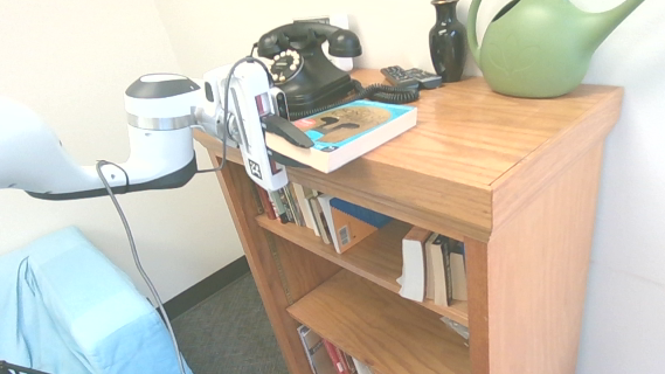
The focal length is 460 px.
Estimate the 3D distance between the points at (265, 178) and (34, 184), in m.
0.302
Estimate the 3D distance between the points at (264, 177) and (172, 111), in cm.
16.7
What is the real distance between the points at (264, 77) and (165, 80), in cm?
16.8
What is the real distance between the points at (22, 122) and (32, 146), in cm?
2.9
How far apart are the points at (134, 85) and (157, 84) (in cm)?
3.4
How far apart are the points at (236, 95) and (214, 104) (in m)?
0.052
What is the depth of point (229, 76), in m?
0.647
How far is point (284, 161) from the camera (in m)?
0.684
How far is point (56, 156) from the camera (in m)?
0.577
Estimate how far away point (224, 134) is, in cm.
72.7
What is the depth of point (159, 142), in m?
0.712
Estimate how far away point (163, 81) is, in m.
0.694
